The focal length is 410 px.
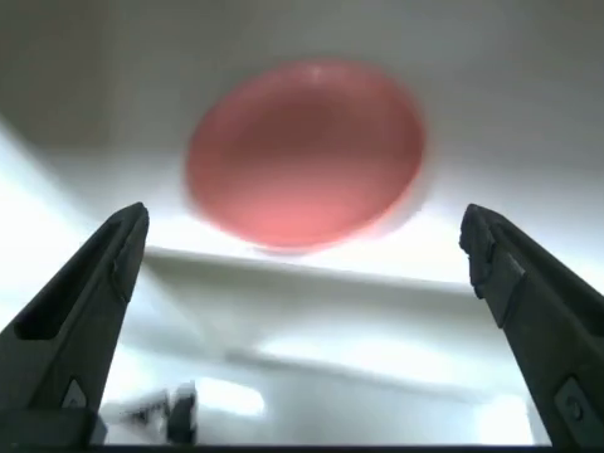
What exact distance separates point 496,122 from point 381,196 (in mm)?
100

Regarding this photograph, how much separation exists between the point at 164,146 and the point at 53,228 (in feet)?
0.325

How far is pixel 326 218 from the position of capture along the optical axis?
0.248 metres

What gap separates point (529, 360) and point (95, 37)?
455mm

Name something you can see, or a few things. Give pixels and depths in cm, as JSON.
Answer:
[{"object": "plate", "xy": [306, 151], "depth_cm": 28.0}]

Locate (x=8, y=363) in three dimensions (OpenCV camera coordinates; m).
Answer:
(-0.049, 0.023, 0.066)

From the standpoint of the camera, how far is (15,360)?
66 mm

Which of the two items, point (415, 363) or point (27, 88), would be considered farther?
point (415, 363)

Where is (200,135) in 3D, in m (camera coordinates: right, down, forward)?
(-0.075, -0.067, 0.299)

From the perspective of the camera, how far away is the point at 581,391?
0.075 meters

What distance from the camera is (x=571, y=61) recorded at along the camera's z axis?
29.6cm

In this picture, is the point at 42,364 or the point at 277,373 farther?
the point at 277,373

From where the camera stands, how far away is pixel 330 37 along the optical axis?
0.345 metres

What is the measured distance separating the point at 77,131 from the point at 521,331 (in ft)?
1.173

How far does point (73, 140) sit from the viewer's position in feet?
1.097

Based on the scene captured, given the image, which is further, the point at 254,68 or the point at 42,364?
the point at 254,68

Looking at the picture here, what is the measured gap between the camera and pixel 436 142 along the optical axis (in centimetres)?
27.7

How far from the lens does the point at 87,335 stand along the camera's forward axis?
0.080 metres
